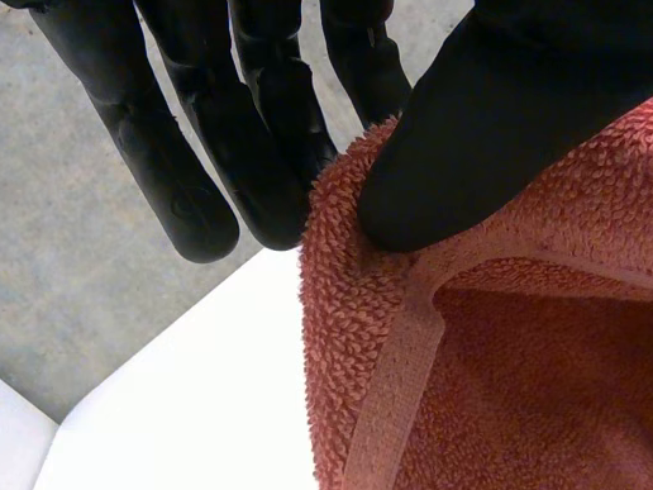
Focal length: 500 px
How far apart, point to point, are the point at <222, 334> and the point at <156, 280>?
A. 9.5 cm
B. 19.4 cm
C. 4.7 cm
B.

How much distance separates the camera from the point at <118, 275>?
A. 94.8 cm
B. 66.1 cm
B.

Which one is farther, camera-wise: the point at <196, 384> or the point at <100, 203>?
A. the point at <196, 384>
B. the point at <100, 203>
B.

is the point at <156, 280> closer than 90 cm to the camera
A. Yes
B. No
A.

